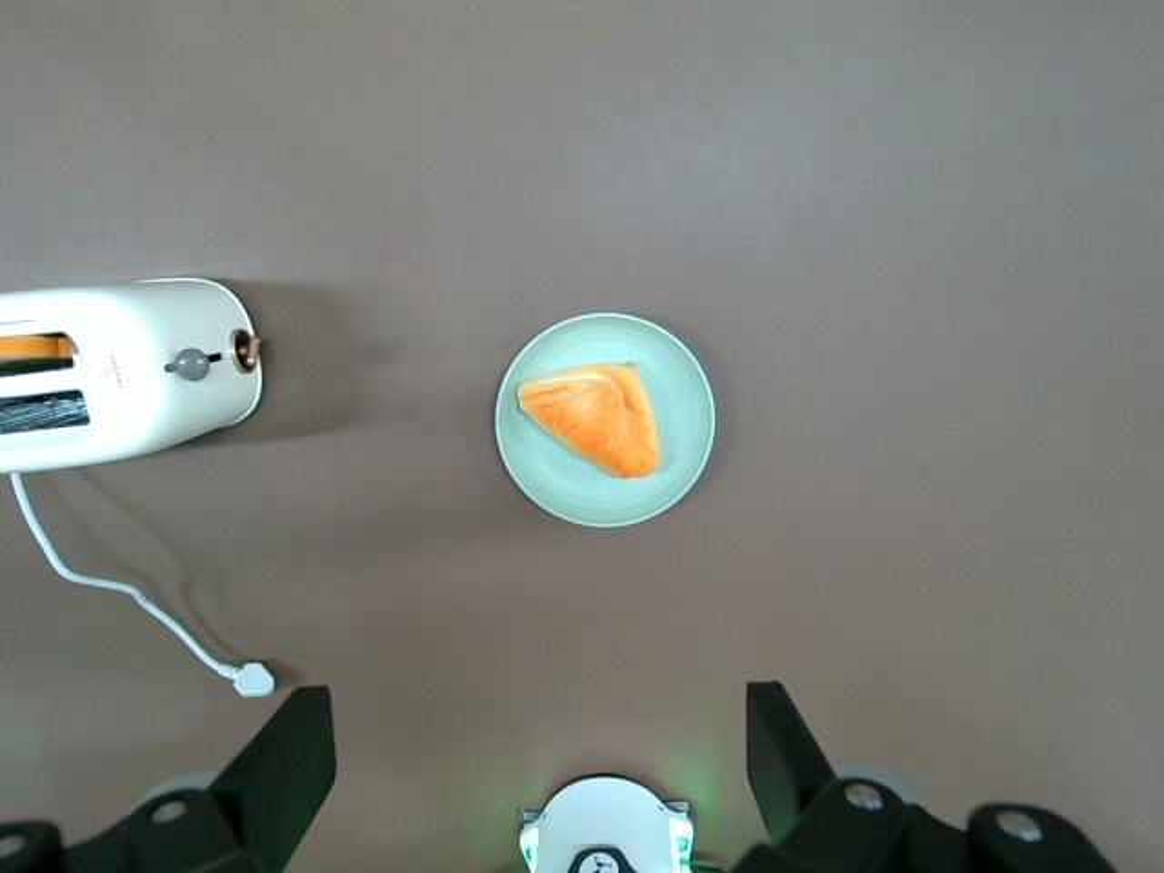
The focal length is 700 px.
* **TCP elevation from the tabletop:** 50.9 cm
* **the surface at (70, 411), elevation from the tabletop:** 15.2 cm
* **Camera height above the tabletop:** 64.7 cm
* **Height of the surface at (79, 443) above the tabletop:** 16.1 cm
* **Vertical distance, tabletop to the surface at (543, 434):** 1.5 cm
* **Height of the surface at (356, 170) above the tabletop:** 0.0 cm
